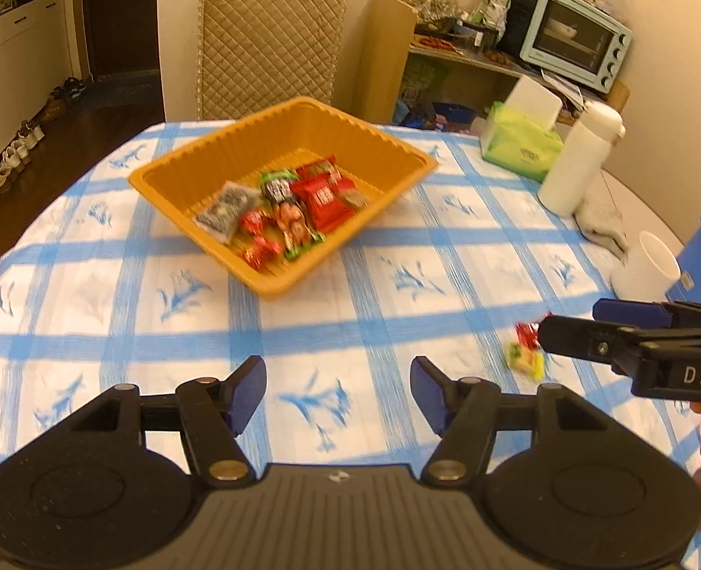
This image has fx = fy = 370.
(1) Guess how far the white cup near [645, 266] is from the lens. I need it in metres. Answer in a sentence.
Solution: The distance between the lens and the white cup near [645, 266] is 0.36 m.
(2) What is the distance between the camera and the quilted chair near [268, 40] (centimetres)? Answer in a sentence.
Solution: The z-distance from the camera to the quilted chair near [268, 40] is 89 cm.
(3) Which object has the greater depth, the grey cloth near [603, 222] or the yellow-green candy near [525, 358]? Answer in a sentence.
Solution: Between the grey cloth near [603, 222] and the yellow-green candy near [525, 358], the more distant from the lens is the grey cloth.
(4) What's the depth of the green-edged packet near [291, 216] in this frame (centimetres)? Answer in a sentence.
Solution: The distance from the camera to the green-edged packet near [291, 216] is 36 cm.
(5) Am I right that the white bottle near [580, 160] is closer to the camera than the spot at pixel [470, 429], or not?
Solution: No.
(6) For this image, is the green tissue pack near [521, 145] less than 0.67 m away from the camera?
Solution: Yes.
